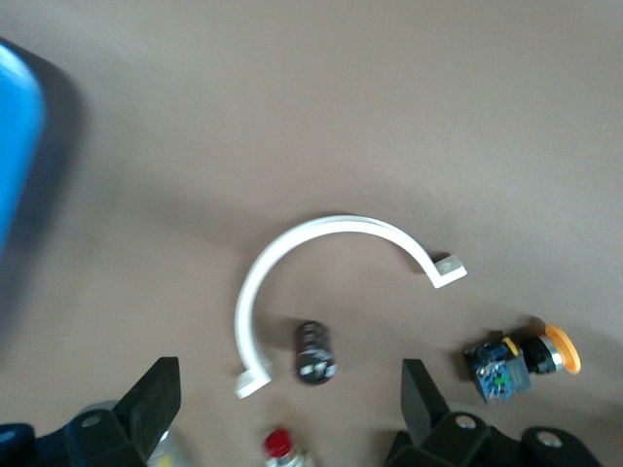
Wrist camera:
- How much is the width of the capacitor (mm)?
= 27
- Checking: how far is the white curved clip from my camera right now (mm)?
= 266
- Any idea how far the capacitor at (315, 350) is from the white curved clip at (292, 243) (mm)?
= 77
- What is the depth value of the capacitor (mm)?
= 265
